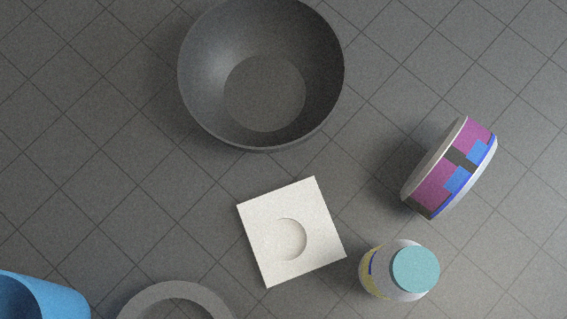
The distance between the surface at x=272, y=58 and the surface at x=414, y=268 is 0.239 meters.
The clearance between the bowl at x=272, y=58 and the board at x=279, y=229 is 0.032 meters.
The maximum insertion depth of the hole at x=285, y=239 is 0.007 meters.
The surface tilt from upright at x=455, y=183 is 63°.
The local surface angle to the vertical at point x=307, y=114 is 49°.
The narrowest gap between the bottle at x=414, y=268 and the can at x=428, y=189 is 0.029 meters.
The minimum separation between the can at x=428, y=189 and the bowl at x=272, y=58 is 0.080 meters.
